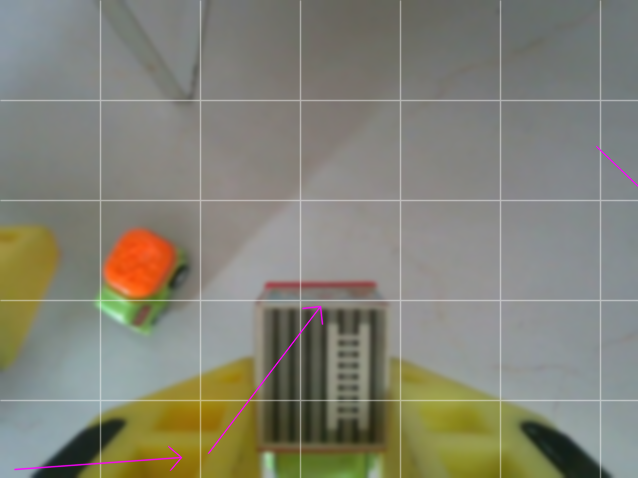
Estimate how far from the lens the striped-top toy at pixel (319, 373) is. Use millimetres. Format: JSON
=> {"answer_mm": 77}
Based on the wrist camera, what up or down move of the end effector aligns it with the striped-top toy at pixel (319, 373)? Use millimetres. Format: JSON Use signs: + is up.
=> {"up_mm": 14}
